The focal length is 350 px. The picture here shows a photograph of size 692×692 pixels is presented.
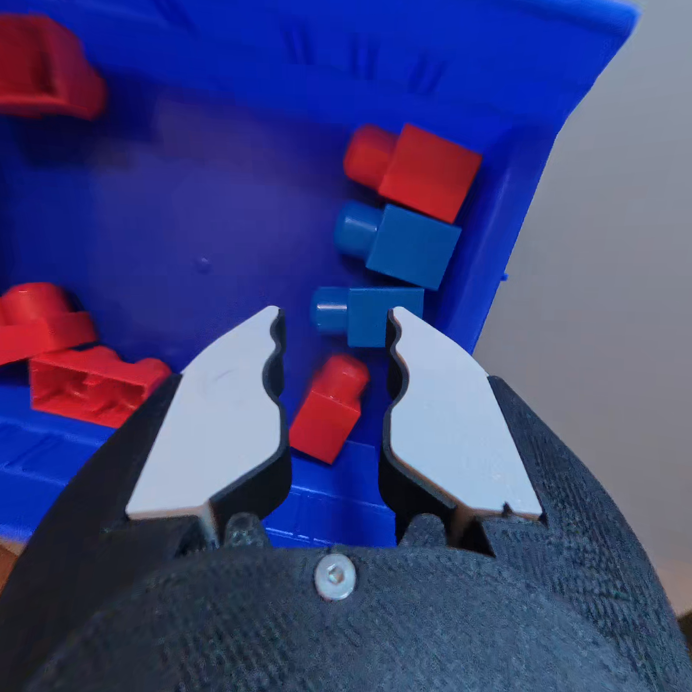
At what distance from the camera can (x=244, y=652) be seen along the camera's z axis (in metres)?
0.04

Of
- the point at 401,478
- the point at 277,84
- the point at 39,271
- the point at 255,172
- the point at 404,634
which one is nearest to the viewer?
the point at 404,634

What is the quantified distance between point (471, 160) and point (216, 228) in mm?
137

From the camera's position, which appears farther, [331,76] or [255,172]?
[255,172]

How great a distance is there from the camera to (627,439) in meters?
0.23

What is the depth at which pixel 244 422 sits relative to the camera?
0.260 ft

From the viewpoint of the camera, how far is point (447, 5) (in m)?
0.09

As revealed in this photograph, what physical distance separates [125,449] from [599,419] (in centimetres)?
26.3

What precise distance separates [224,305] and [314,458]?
108 millimetres

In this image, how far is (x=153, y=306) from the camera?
21.2cm

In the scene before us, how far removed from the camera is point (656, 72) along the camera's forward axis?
17.1cm

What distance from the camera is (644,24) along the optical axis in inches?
6.52

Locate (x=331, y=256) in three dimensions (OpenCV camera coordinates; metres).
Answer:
(-0.009, -0.051, 0.200)

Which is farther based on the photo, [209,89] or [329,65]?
[209,89]

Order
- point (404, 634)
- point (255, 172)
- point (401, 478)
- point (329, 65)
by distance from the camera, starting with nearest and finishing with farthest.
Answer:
point (404, 634)
point (401, 478)
point (329, 65)
point (255, 172)

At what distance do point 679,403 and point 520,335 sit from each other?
111 mm

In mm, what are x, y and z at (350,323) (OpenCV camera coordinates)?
(2, -12, 181)

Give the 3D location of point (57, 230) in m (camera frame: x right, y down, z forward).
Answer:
(-0.169, -0.068, 0.200)

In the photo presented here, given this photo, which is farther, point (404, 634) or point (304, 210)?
point (304, 210)

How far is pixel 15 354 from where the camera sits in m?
0.19

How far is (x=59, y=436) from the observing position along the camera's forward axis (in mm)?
184

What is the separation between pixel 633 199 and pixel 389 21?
0.545 feet

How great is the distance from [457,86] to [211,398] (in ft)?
0.44
